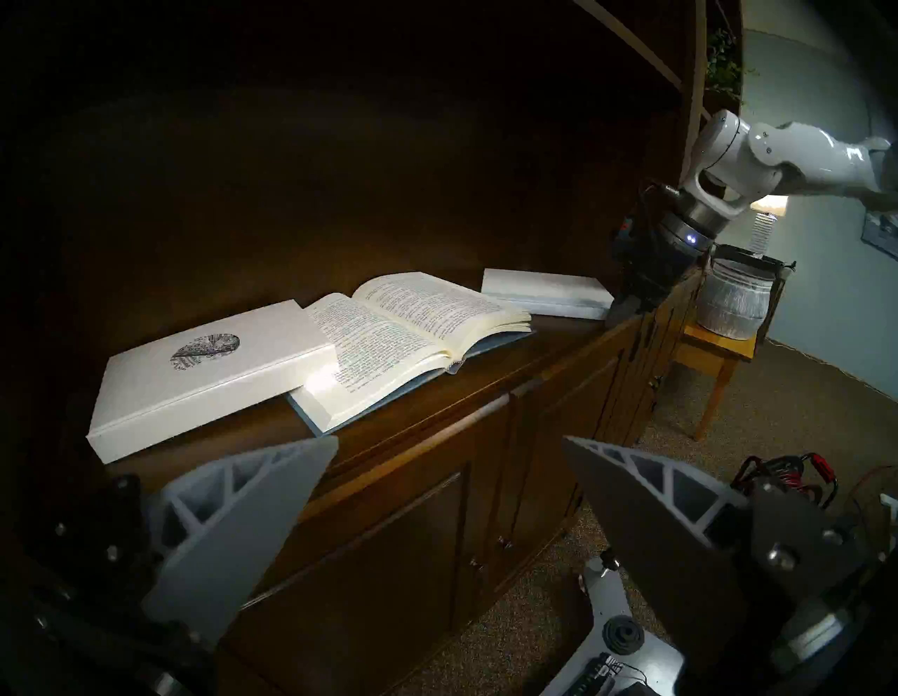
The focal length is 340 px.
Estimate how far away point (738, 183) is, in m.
0.333
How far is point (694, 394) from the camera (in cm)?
167.4
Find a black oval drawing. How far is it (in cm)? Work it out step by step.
Location: (213, 346)
Edge pixels: (170, 361), (238, 337)
Span in the image = sqrt((238 - 170)^2 + (361 - 337)^2) = 72 px
True span: about 7.4 cm
Depth = focal length * true span / span in the image = 340 * 7.4 / 72 = 34.9 cm
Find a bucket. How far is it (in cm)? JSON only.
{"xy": [734, 298], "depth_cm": 117.4}
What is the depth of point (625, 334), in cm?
59.1
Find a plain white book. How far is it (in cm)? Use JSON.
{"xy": [163, 387], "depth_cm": 27.8}
